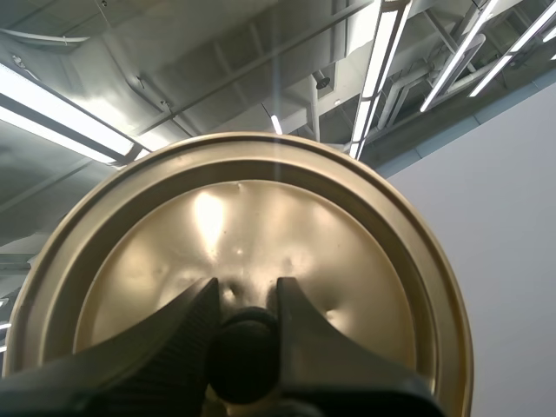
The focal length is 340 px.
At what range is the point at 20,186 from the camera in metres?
1.814

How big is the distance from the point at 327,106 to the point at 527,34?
150.3cm

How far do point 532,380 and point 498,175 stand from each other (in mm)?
220

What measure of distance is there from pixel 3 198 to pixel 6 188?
0.104m

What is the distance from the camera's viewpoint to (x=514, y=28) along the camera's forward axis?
2.871 m

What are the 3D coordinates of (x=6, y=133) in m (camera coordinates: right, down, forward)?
(-1.232, -0.324, 1.486)

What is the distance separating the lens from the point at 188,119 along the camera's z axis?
1.888m

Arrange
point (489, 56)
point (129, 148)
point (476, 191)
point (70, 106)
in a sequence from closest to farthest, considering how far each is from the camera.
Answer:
point (476, 191) < point (70, 106) < point (129, 148) < point (489, 56)

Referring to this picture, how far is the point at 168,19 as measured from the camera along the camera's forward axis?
1347 millimetres

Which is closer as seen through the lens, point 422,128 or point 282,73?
point 282,73

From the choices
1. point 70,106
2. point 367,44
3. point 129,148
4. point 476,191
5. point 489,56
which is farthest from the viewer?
point 489,56

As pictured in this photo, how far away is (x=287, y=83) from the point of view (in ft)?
6.619

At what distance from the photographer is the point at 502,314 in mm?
357

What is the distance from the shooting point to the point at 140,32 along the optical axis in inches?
53.40

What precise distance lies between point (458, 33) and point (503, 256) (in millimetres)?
2634

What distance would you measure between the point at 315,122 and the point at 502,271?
255.6 cm

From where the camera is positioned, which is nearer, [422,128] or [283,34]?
[283,34]

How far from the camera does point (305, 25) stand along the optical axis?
164.8 centimetres

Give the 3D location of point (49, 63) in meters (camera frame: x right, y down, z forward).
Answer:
(-0.948, -0.576, 1.350)

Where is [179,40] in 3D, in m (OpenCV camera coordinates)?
(-0.451, -0.717, 1.447)

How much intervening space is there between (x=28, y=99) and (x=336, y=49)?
1507 millimetres

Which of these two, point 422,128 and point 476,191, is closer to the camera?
point 476,191

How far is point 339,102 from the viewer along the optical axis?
2873mm
